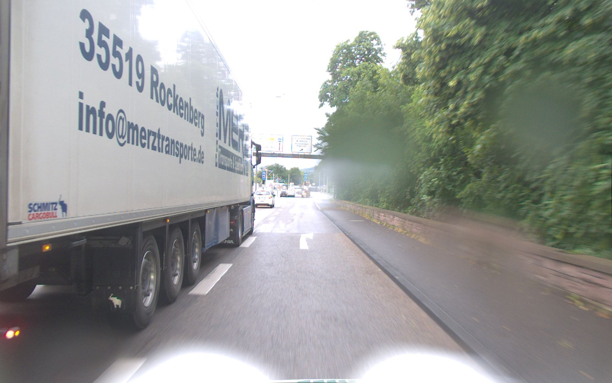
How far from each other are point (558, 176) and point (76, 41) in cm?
707

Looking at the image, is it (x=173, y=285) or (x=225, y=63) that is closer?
(x=173, y=285)

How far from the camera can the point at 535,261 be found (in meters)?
8.19

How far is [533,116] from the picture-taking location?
972 centimetres

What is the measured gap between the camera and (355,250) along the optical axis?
13.2 metres

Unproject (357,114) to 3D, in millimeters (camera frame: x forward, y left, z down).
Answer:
(27069, -2461, -3711)

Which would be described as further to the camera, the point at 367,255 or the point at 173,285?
the point at 367,255

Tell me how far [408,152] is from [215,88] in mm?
12281

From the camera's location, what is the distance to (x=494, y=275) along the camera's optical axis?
8.93 meters

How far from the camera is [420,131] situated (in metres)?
18.3

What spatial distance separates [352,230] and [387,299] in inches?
425

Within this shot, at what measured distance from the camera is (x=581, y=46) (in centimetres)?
872

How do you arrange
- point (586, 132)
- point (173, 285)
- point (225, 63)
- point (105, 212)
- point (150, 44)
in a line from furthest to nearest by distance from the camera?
point (225, 63) → point (586, 132) → point (173, 285) → point (150, 44) → point (105, 212)

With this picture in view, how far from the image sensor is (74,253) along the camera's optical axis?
4.25m

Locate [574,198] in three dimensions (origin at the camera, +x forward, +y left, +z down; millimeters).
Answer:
(8553, -4381, 155)

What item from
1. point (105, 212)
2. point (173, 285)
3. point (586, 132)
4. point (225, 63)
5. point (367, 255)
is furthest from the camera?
point (367, 255)

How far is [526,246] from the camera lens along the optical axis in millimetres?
8411

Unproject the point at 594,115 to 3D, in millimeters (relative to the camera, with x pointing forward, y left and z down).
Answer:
(8241, -4546, -1110)

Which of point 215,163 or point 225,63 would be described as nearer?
point 215,163

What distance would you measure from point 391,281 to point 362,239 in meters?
6.37

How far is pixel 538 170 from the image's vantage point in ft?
31.0

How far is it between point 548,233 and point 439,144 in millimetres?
7553

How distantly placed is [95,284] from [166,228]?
8.01ft
